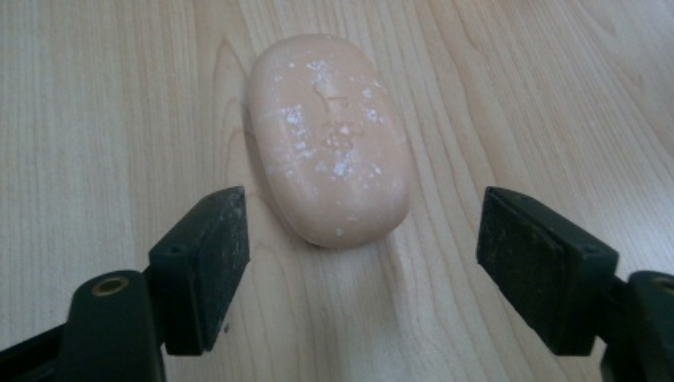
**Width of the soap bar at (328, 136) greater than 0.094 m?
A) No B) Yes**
A) No

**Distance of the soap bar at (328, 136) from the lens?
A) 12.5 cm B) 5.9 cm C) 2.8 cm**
A) 12.5 cm

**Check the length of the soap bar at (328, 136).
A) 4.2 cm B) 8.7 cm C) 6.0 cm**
B) 8.7 cm

